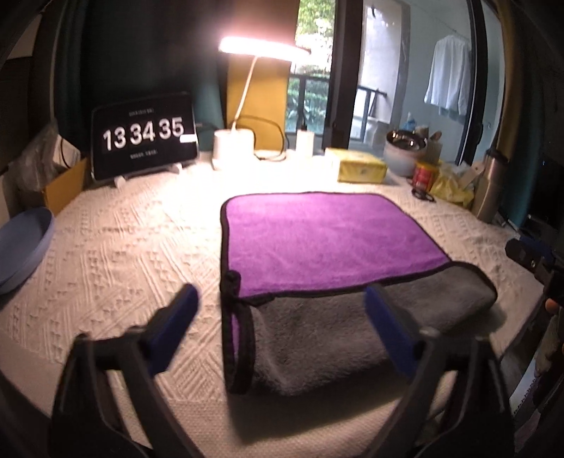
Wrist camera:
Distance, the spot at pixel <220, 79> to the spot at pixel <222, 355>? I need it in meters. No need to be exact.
0.52 meters.
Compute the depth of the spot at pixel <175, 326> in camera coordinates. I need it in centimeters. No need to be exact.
8 centimeters.
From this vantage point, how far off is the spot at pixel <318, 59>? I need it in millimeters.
1814 millimeters.
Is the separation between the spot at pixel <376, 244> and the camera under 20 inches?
Yes.
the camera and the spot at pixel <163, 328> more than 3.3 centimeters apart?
Yes.
